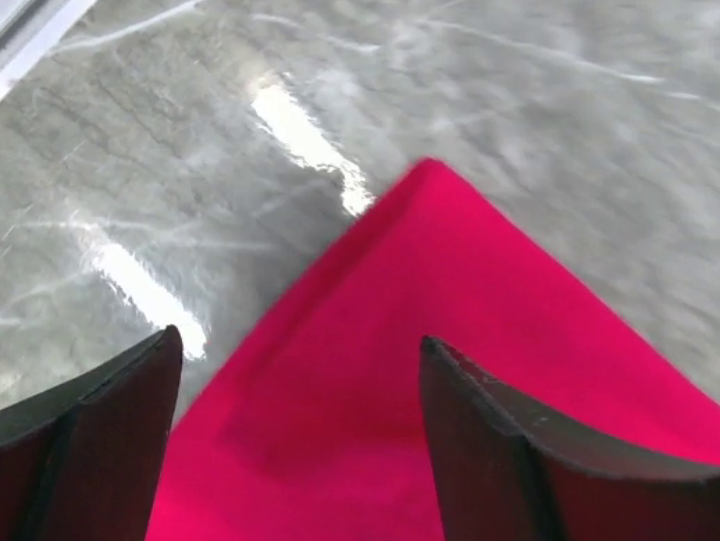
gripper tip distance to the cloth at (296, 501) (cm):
10.1
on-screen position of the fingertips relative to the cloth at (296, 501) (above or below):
above
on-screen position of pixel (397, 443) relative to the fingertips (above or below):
below
